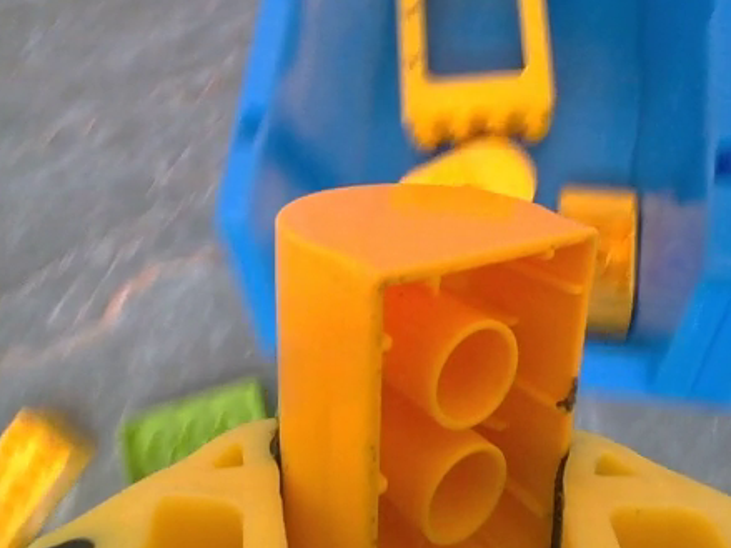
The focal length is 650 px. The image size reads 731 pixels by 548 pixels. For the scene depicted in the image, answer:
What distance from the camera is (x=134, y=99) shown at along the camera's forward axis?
0.34 metres

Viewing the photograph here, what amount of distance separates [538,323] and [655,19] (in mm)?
246

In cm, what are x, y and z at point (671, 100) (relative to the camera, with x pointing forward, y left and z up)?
(22.6, -11.3, 6.4)

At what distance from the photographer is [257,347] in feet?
1.01

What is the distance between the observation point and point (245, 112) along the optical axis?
0.673 ft

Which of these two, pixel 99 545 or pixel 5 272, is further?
pixel 5 272

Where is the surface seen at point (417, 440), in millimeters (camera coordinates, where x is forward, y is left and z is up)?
(78, -6, -20)

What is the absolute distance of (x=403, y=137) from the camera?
30.7 centimetres

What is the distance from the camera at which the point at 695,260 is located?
0.18m

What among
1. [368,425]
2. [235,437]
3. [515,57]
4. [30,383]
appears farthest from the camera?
[30,383]

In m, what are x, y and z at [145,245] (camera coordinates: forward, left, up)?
(0.329, 0.106, 0.014)

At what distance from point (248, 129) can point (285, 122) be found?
0.02 meters

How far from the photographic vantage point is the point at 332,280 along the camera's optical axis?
0.07m

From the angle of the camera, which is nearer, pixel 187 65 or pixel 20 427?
pixel 20 427

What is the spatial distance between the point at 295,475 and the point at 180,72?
0.31m

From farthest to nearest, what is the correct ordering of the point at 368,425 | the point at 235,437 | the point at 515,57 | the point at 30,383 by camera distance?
the point at 30,383 > the point at 515,57 > the point at 235,437 > the point at 368,425

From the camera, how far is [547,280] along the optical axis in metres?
0.08

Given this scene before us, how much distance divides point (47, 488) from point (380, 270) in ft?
0.94

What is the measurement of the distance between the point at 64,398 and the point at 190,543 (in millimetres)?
282

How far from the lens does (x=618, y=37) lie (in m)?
0.29

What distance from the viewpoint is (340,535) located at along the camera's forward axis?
7.1 cm

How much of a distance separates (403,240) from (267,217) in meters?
0.15
